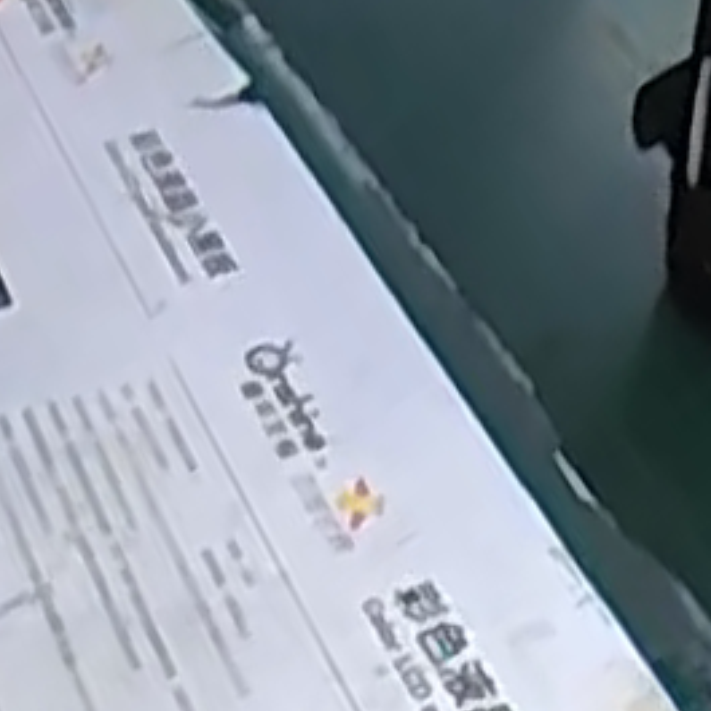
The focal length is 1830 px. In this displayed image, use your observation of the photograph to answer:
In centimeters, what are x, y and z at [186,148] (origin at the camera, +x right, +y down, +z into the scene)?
(-6.7, -8.2, 71.8)

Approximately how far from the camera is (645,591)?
0.550 meters

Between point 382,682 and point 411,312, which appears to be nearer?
point 382,682

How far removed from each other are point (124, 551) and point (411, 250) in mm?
173

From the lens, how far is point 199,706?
522 millimetres

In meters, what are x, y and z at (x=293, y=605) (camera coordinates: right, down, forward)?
(-0.019, 0.074, 0.550)

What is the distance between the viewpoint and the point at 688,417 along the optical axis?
672mm

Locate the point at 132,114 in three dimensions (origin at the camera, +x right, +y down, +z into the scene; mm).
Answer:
(-90, -97, 729)

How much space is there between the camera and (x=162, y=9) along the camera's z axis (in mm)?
773

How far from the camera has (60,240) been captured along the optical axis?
66.5 centimetres

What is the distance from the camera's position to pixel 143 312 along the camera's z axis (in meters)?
0.633

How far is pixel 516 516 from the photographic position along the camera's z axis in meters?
0.579

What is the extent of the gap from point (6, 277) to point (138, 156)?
0.089 meters

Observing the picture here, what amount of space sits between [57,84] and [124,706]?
0.994ft

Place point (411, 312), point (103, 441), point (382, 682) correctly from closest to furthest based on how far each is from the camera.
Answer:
1. point (382, 682)
2. point (103, 441)
3. point (411, 312)

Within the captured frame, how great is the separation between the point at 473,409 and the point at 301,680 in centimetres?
12.9

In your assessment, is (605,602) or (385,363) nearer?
(605,602)

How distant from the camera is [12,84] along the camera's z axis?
731mm

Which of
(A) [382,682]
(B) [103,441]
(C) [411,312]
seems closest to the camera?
(A) [382,682]

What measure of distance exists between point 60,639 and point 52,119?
0.251 metres

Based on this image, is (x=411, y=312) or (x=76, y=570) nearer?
(x=76, y=570)

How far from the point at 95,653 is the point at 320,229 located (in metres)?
0.212

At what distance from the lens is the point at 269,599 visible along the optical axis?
1.811 feet
